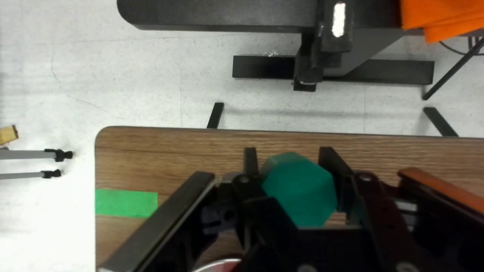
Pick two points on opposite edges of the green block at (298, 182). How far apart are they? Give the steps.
Physical size ≈ 4.3 cm
Opposite edges: (273, 156), (329, 216)
Size in pixels = √((329 − 273)² + (216 − 156)²) = 82 px
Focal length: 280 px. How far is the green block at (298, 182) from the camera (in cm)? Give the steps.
Distance from the camera = focal length × physical size ÷ size in pixels = 280 × 4.3 ÷ 82 = 14.7 cm
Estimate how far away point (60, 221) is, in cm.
103.8
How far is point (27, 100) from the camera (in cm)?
103.3
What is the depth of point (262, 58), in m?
0.88
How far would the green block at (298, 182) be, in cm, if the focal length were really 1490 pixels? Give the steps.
Distance from the camera = focal length × physical size ÷ size in pixels = 1490 × 4.3 ÷ 82 = 78.1 cm
